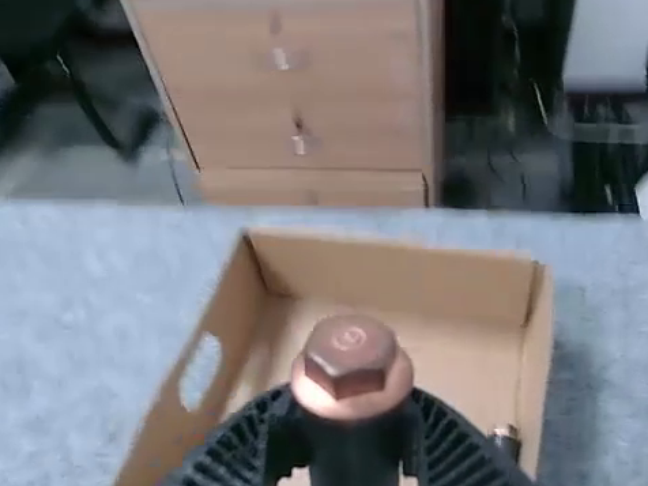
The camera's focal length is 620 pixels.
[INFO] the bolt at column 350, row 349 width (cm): 1.7
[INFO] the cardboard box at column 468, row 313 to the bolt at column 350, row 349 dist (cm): 29.3
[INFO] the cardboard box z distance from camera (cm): 40.1
